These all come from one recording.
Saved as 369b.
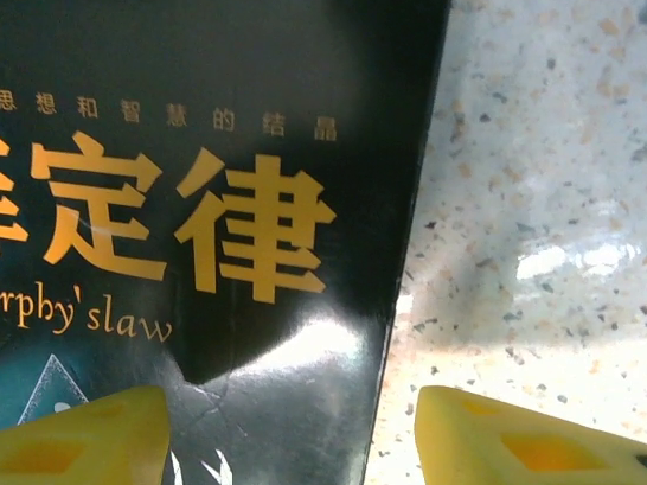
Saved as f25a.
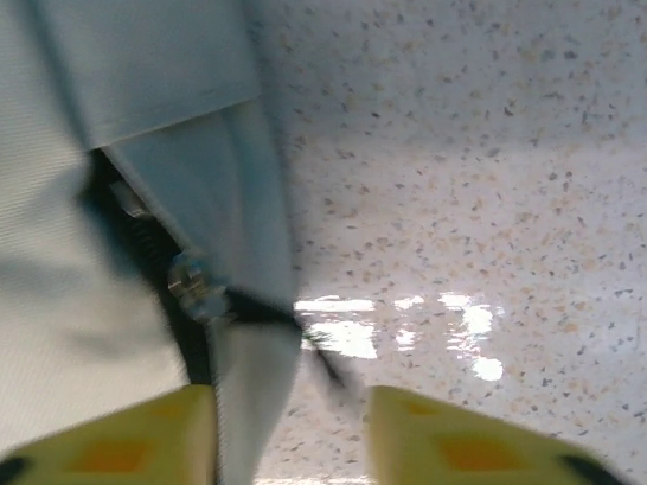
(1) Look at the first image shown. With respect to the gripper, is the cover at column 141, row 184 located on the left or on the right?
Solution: Left
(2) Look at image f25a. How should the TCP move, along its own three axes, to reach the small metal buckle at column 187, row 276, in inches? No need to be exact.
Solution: Left: 1 inch, up: 1 inch and forward: 1 inch
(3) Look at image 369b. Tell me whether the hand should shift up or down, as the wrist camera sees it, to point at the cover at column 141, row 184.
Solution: Up
